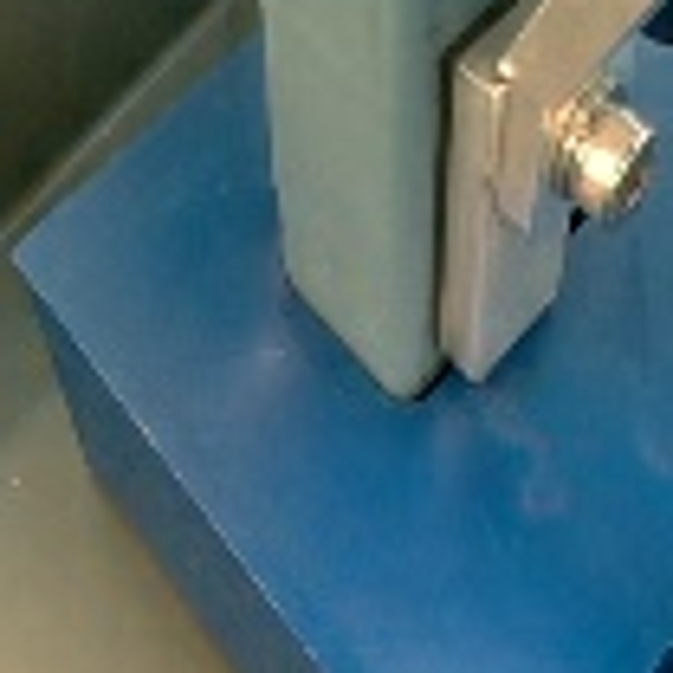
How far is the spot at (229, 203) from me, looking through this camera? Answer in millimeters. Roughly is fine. 155 mm
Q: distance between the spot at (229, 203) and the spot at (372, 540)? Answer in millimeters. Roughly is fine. 48 mm
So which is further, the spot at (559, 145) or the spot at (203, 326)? the spot at (203, 326)
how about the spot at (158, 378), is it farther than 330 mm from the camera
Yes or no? no
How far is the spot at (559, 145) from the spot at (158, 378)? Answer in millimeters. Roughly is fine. 61 mm
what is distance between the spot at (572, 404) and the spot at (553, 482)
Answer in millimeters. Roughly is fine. 10 mm
